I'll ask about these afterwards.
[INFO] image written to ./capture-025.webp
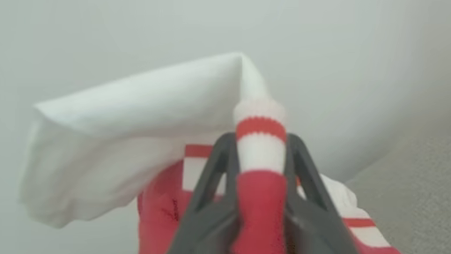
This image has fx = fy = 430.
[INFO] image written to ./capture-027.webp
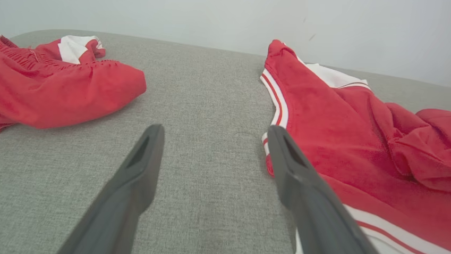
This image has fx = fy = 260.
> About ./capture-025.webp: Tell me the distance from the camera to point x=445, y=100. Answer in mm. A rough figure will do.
778
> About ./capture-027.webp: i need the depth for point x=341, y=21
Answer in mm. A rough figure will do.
612
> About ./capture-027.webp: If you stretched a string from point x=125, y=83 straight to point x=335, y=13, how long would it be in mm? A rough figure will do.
551
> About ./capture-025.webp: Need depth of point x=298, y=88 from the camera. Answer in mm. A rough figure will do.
551
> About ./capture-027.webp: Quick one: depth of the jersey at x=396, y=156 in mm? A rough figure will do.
229
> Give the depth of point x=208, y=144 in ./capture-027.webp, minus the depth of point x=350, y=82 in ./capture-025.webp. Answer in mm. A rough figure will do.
-370
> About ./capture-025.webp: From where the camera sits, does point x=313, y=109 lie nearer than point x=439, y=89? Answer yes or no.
yes
